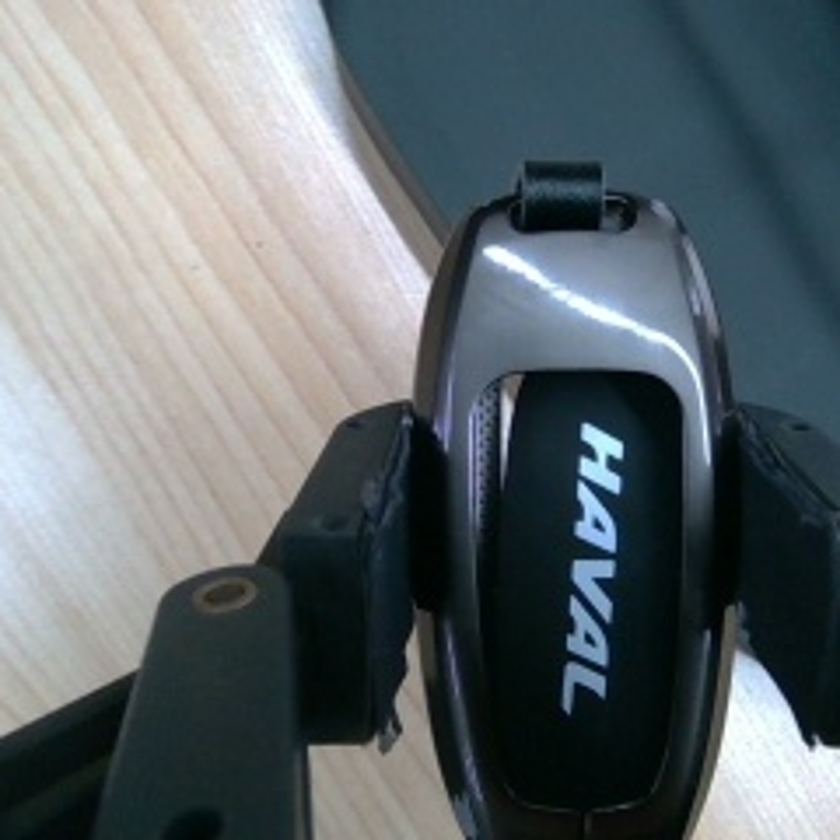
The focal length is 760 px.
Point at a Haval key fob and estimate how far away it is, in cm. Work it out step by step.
Pixel: (572, 379)
Endpoints: (425, 500), (712, 500)
Size in pixels = 712 - 425 = 287 px
Actual size ≈ 3.3 cm
Depth = focal length * actual size / size in pixels = 760 * 3.3 / 287 = 8.7 cm
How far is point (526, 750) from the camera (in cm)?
8.8
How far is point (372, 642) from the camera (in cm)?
7.3
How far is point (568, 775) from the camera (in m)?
0.088
